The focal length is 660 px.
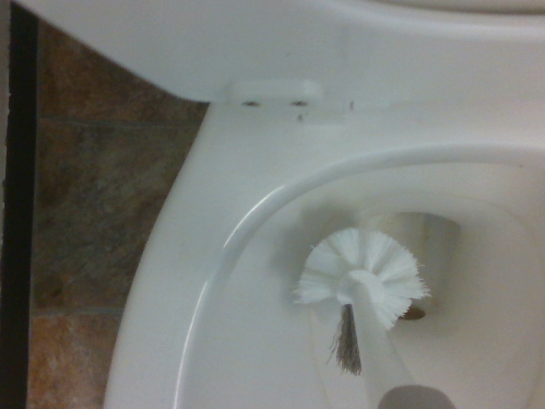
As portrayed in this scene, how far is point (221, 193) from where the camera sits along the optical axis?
315 mm

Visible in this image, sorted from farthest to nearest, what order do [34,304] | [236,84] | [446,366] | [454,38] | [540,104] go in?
[34,304] → [446,366] → [540,104] → [236,84] → [454,38]

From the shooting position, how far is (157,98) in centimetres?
71.1

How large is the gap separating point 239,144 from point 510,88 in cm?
12.2

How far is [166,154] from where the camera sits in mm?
707

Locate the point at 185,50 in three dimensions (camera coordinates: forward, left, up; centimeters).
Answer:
(23.1, 3.1, 5.4)

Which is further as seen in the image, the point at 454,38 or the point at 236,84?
the point at 236,84

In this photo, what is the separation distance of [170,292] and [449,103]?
15.7 centimetres

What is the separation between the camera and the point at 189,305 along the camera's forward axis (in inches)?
12.37

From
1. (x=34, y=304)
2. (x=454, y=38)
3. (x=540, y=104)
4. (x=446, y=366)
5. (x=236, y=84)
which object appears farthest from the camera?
(x=34, y=304)

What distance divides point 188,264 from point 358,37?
0.470ft

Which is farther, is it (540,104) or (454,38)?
(540,104)

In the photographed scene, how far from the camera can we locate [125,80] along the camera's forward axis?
0.711 meters

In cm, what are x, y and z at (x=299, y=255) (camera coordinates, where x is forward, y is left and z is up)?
(43.7, -1.8, -3.3)

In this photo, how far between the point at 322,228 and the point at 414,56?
0.743 feet

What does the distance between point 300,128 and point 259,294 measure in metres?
0.132

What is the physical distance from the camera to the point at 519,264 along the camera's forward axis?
1.579 feet

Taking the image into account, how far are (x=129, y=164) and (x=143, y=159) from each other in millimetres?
16

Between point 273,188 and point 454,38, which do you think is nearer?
point 454,38

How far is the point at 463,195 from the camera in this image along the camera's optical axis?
46.2 cm

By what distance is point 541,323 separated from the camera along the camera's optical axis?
1.526 ft

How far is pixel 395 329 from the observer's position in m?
0.527

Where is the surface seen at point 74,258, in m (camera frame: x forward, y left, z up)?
(0.700, 0.209, -0.057)
